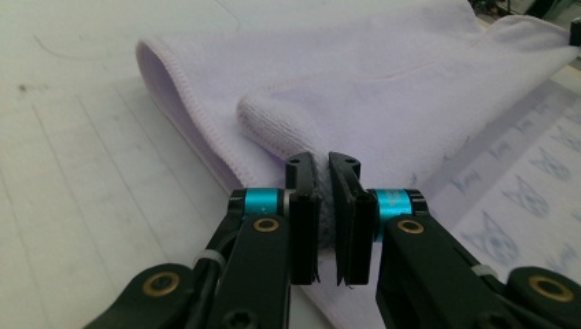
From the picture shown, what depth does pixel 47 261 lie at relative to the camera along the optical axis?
0.108 metres

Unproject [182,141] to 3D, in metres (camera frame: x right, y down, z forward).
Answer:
(-0.057, -0.012, 0.158)

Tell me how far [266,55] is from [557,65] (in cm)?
27.1

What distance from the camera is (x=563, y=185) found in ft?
0.674

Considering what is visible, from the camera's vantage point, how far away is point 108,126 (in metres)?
0.154

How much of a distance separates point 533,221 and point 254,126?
17.6cm

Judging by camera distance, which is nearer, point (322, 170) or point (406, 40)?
point (322, 170)

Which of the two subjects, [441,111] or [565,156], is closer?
[441,111]

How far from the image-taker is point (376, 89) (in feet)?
0.660

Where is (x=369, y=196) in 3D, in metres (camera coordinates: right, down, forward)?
(0.021, 0.009, 0.079)

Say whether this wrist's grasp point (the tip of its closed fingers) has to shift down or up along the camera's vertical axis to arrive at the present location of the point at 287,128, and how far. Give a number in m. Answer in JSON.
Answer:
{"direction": "up", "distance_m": 0.022}

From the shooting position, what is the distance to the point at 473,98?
8.41 inches

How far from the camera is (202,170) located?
0.490ft

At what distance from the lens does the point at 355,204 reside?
77mm

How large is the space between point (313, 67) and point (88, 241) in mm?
168

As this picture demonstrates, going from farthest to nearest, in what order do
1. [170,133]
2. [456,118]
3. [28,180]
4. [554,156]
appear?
[554,156]
[456,118]
[170,133]
[28,180]

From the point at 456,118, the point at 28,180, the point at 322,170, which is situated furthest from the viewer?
the point at 456,118

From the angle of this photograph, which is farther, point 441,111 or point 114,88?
point 441,111

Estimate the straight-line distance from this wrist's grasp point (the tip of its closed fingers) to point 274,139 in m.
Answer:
0.025

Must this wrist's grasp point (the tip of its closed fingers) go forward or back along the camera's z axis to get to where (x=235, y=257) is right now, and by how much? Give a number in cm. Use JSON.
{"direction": "back", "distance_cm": 5.4}

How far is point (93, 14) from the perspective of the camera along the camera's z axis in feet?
0.721

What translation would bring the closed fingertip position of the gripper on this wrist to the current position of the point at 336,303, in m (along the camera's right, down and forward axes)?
(0.008, 0.047, 0.003)

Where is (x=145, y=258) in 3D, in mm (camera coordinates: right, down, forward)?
(-57, 37, 116)

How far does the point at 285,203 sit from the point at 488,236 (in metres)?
0.138

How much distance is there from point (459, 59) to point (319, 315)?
0.806ft

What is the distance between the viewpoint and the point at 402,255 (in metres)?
0.062

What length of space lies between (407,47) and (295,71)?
5.08 inches
